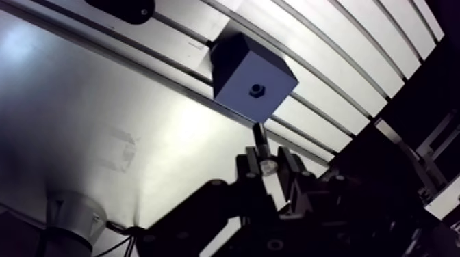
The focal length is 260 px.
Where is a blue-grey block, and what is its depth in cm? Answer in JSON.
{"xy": [248, 66], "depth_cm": 28.4}
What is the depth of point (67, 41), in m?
0.301
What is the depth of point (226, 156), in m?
0.448
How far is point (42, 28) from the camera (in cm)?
28.3
